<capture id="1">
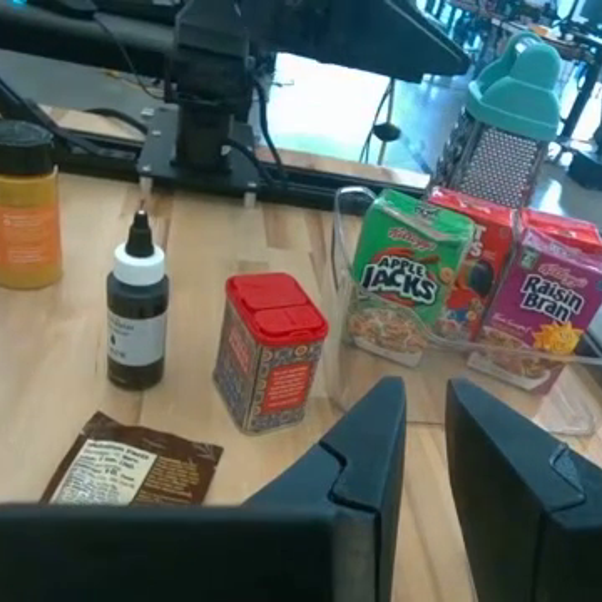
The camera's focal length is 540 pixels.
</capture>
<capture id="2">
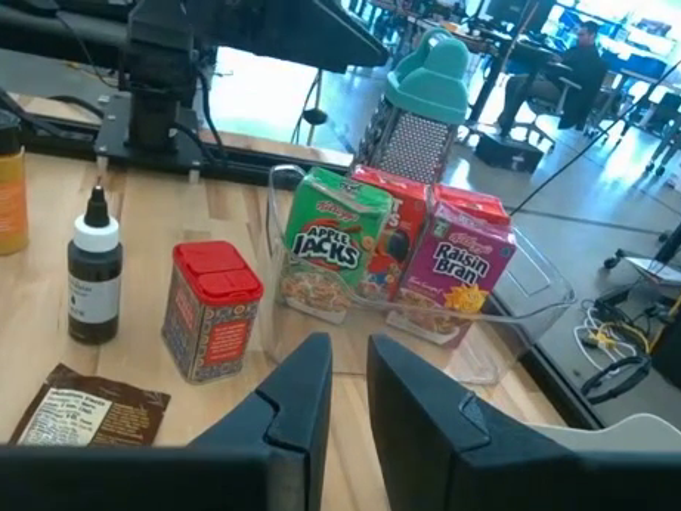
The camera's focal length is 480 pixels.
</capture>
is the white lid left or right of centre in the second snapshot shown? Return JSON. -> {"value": "left"}
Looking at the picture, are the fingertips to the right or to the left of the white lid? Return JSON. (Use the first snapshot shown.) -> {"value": "right"}
